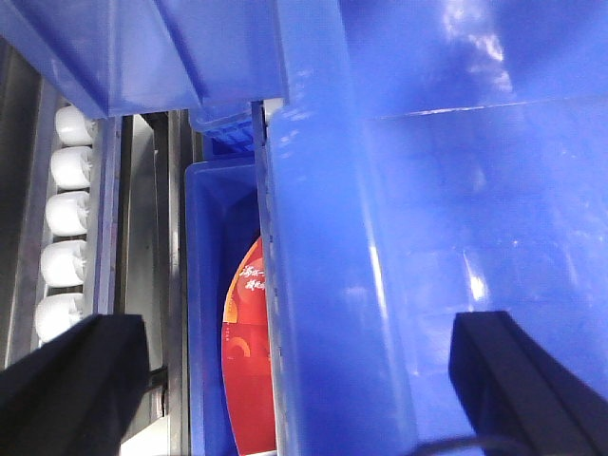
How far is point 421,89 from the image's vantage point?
0.279 metres

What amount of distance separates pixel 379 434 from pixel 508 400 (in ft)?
0.083

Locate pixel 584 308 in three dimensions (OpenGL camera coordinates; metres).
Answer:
(0.164, -0.057, -0.262)

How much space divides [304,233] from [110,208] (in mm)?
296

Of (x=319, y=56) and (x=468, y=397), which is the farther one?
(x=319, y=56)

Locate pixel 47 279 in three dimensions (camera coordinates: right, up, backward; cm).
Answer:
(-16.5, -5.1, -32.3)

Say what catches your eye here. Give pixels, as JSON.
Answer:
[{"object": "red package", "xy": [249, 361]}]

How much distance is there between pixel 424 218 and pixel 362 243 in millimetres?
187

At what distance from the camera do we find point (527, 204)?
28.2cm

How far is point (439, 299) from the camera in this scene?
0.268 meters

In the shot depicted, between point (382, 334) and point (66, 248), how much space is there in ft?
0.953

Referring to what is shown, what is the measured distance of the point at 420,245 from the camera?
27.7cm

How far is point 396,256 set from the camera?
275mm

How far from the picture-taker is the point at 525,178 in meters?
0.288

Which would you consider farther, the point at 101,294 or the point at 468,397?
the point at 101,294

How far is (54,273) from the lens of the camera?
32.2 centimetres

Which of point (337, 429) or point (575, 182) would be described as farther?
point (575, 182)

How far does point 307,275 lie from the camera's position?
0.104 m
